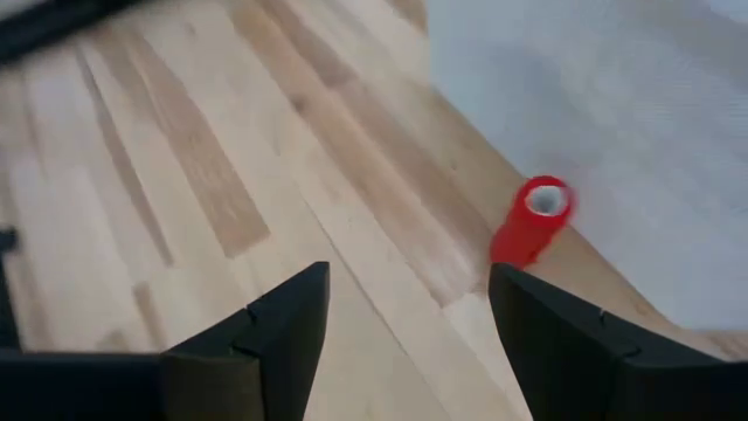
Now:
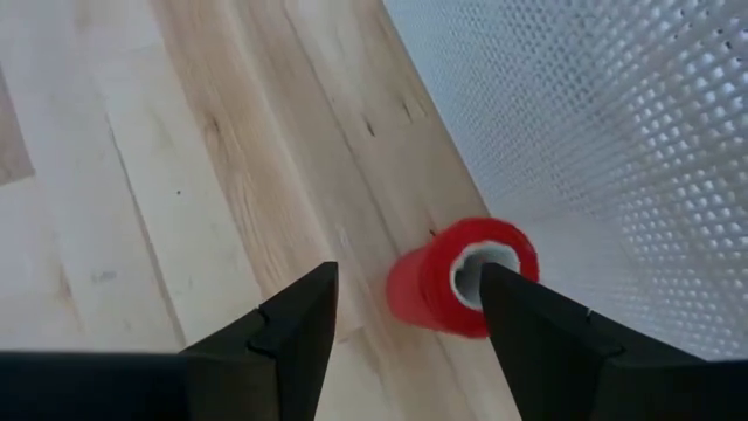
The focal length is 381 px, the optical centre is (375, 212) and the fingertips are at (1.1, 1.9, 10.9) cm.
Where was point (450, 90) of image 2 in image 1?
[489, 119]
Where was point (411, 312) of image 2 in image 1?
[512, 246]
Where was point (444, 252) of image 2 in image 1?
[520, 200]
